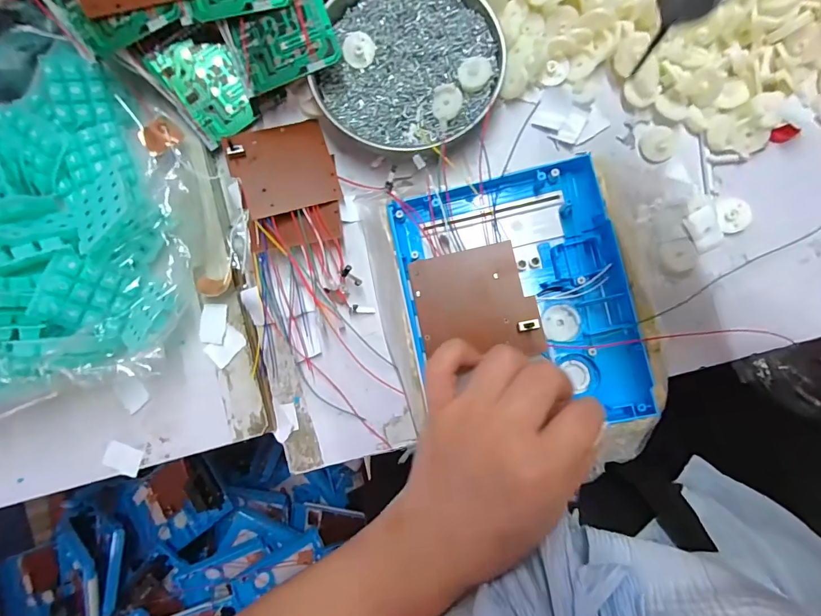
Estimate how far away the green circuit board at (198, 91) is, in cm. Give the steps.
Endpoints: (172, 43), (247, 127)
Physical size ≈ 8.4 cm
Apparent size = sqrt((247 - 172)^2 + (127 - 43)^2) = 113 px
Focal length ≈ 430 px
Distance = focal length * physical size / apparent size = 430 * 8.4 / 113 = 32.0 cm
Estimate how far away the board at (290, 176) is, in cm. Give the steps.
Endpoints: (233, 177), (331, 154)
Physical size ≈ 7.4 cm
Apparent size = sqrt((331 - 233)^2 + (177 - 154)^2) = 101 px
Distance = focal length * physical size / apparent size = 430 * 7.4 / 101 = 31.5 cm
